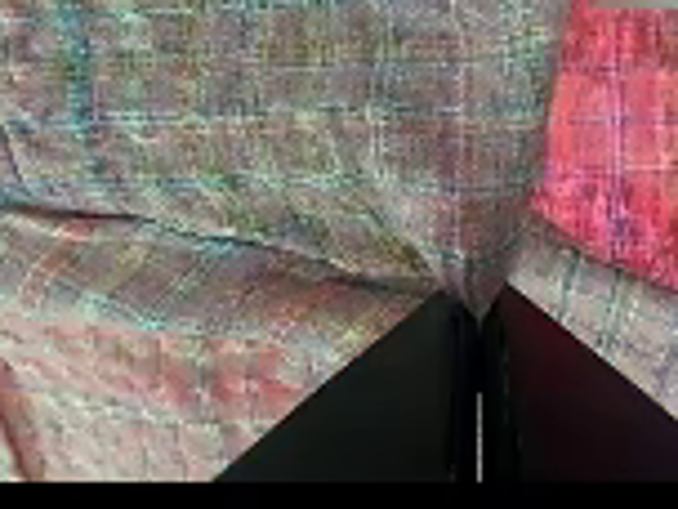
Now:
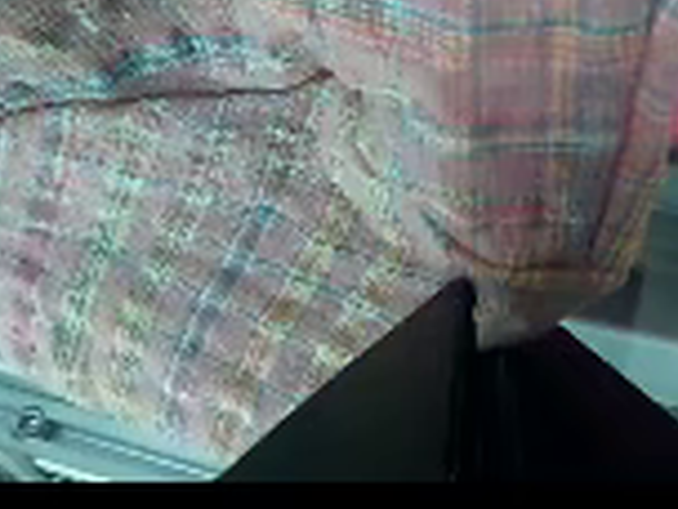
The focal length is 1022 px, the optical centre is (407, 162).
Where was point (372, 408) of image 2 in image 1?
on the gripper
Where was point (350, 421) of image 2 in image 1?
on the gripper
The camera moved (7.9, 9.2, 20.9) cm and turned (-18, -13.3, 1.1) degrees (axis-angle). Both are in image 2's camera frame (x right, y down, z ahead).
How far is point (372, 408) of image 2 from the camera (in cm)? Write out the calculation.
Match in image 1: it moves with the camera, so can't triangulate
Depth ≈ 11.5 cm
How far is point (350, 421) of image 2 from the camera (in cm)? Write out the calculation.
Match in image 1: it moves with the camera, so can't triangulate
Depth ≈ 11.2 cm
